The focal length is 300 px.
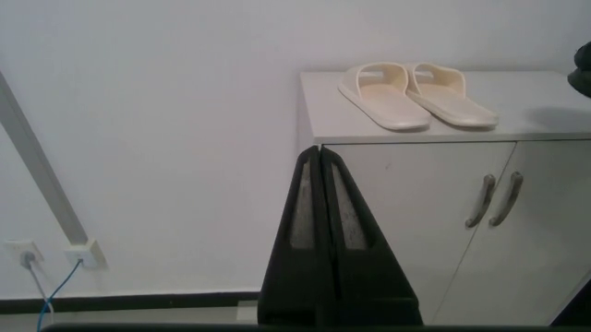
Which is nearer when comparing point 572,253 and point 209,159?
point 572,253

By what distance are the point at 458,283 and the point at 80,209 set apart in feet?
2.49

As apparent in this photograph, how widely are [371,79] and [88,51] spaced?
457mm

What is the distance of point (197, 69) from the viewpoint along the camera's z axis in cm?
51.8

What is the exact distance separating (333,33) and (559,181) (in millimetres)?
383

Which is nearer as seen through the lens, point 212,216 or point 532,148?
point 532,148

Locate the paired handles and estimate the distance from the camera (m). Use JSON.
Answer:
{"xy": [484, 202], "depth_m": 0.373}

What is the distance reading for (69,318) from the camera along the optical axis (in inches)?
31.61

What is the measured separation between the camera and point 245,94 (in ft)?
1.79

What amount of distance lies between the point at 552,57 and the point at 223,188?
2.265 ft

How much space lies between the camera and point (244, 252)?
0.76 m

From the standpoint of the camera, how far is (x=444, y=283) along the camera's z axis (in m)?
0.48

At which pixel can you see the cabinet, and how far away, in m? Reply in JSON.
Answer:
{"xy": [405, 193], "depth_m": 0.362}

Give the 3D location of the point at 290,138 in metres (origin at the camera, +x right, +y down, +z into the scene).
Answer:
(-0.007, -0.060, 0.595)

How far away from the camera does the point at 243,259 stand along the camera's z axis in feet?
2.54

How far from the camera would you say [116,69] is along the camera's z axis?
509 millimetres

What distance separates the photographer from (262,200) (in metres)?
0.67

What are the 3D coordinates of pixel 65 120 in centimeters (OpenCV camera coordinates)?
(-42.0, -9.0, 55.0)

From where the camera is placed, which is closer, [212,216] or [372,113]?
[372,113]
